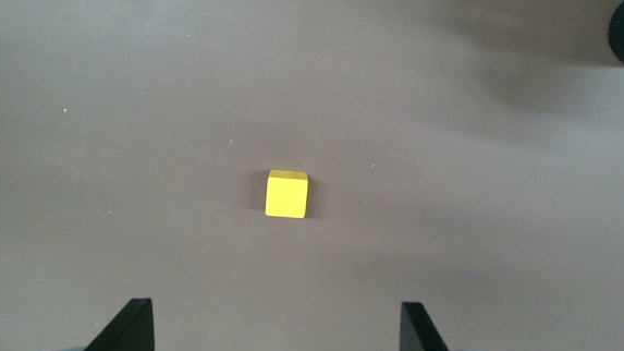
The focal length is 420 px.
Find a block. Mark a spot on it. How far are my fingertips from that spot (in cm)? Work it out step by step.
Where the fingertips would meet: at (281, 312), depth ≈ 16.4 cm
Block: at (285, 195), depth ≈ 52.1 cm
Forward = object depth - fingertip depth = 52.1 - 16.4 = 35.7 cm
Right of the fingertips ≈ -1.7 cm
Down from the fingertips ≈ -1.4 cm
Total distance = sqrt(forward^2 + right^2 + down^2) = sqrt(35.7^2 + (-1.7)^2 + (-1.4)^2) = 35.8 cm
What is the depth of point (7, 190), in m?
0.566
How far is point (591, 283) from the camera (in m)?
0.590
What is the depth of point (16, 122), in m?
0.551
